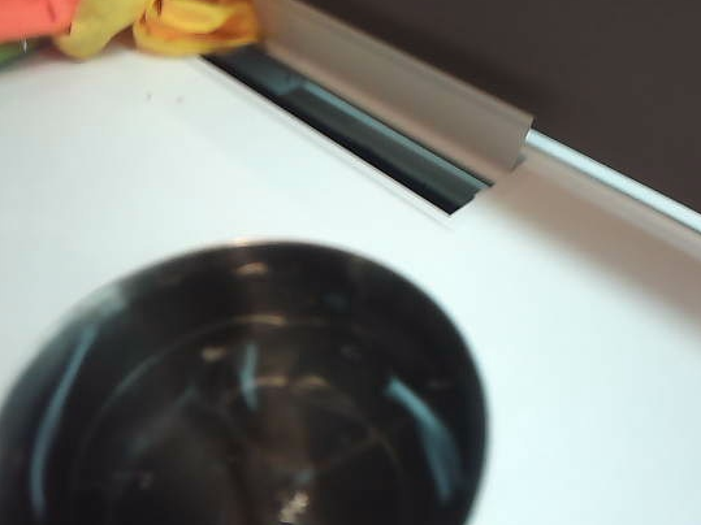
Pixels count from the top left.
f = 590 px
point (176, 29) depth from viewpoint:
63 cm
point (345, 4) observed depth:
61 cm
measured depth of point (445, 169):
53 cm
